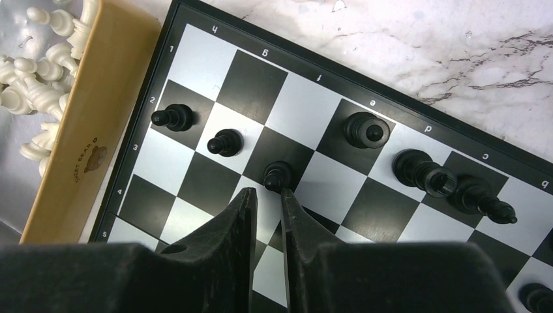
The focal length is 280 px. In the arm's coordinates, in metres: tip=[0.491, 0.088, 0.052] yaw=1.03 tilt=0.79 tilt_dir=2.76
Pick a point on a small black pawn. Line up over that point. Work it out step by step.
Small black pawn: at (173, 117)
Going straight down, the gripper lands at: (269, 192)
Gap right in the picture ≈ -0.052 m
Gap up in the picture ≈ 0.041 m
Picture right, in the arm's axes = (cos(yaw), sin(yaw)) = (cos(1.03), sin(1.03)) = (0.515, 0.857)
Picture up, in the arm's axes = (-sin(yaw), cos(yaw)) = (-0.857, 0.515)
Move = gap right × picture right + gap up × picture up = -0.052 × (0.515, 0.857) + 0.041 × (-0.857, 0.515) = (-0.062, -0.023) m
Target = tip + move = (0.491, 0.088) + (-0.062, -0.023) = (0.429, 0.065) m
Length of the move = √((-0.062)² + (-0.023)²) = 0.066 m
Lined up before the move (within 0.02 m)? 0.066 ≥ 0.02, so no
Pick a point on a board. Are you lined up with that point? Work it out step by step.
Board: at (261, 88)
Going straight down, the gripper lands at: (269, 192)
Gap right in the picture ≈ -0.005 m
Gap up in the picture ≈ 0.057 m
Picture right, in the arm's axes = (cos(yaw), sin(yaw)) = (cos(1.03), sin(1.03)) = (0.515, 0.857)
Picture up, in the arm's axes = (-sin(yaw), cos(yaw)) = (-0.857, 0.515)
Move = gap right × picture right + gap up × picture up = -0.005 × (0.515, 0.857) + 0.057 × (-0.857, 0.515) = (-0.051, 0.025) m
Target = tip + move = (0.491, 0.088) + (-0.051, 0.025) = (0.440, 0.113) m
Length of the move = √((-0.051)² + 0.025²) = 0.057 m
Lined up (within 0.02 m)? 0.057 ≥ 0.02, so no
